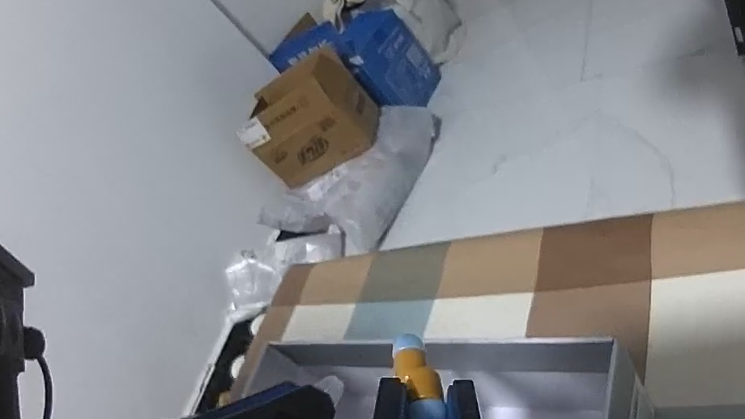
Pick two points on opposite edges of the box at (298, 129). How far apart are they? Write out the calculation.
Real size ≈ 29.5 cm
Edges: (260, 158), (359, 85)
Size in pixels = √((359 − 260)² + (158 − 85)²) = 123 px
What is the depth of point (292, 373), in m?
0.259
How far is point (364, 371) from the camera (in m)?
0.238
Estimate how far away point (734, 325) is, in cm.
18.1
